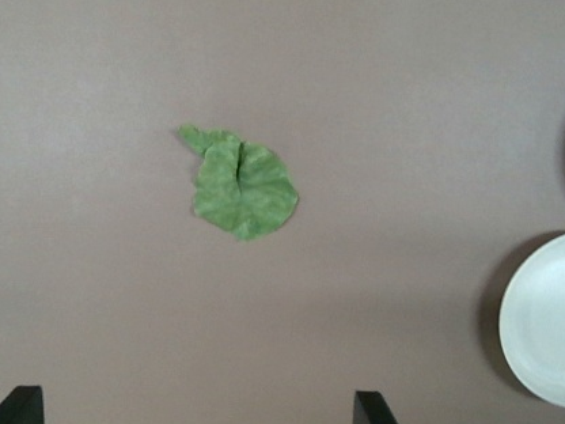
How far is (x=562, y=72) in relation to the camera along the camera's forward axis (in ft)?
1.971

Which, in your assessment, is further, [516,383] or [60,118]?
[516,383]

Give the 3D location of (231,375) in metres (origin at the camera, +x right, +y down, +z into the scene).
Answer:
(-0.059, 0.186, 0.594)

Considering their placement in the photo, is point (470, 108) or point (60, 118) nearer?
point (60, 118)

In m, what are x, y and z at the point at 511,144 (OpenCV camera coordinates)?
(0.249, -0.074, 0.602)

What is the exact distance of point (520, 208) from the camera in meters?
0.609

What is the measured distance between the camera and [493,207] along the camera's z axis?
606 mm

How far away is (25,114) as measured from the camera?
1.806 ft

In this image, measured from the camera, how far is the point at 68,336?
1.882 ft

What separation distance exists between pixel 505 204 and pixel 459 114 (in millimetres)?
112

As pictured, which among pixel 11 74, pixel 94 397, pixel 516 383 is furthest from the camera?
pixel 516 383

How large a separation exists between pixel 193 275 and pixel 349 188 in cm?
19.8

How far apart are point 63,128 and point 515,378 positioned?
1.909 feet

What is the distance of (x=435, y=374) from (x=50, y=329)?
0.440 m

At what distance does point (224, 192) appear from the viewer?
0.569 metres

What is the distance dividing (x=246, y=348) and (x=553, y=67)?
456 mm

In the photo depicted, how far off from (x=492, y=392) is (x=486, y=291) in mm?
118

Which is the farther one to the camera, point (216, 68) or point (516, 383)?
point (516, 383)

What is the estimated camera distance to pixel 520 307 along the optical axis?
605 mm

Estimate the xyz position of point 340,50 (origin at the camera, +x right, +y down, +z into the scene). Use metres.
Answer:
(0.061, -0.173, 0.577)

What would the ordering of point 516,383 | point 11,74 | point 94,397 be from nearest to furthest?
point 11,74
point 94,397
point 516,383

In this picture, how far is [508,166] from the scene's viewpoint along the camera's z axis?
0.604m

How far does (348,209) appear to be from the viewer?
0.591m
